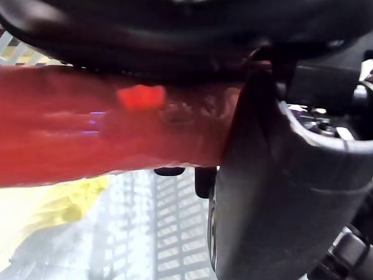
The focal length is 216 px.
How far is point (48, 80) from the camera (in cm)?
6.5
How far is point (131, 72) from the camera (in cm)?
7.0
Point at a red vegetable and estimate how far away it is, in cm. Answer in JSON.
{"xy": [58, 123], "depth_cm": 6.4}
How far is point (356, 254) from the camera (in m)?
0.107
